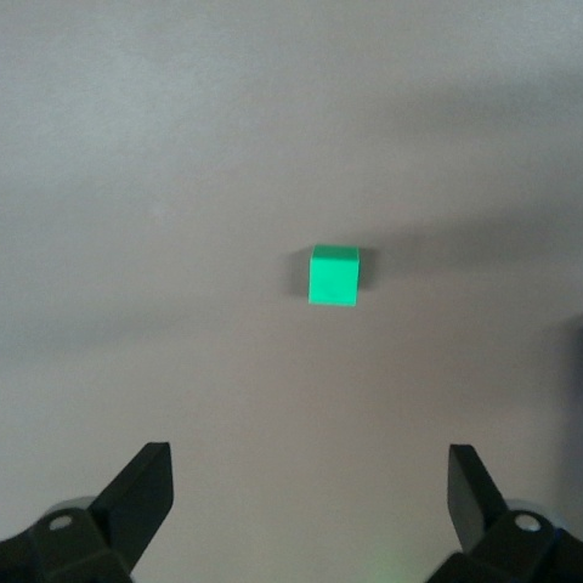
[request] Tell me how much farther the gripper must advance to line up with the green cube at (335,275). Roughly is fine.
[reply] 7in forward.
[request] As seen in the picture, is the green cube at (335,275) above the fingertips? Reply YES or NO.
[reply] YES.
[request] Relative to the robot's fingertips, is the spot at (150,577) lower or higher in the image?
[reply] Lower.
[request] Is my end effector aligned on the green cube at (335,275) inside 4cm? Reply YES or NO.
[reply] NO
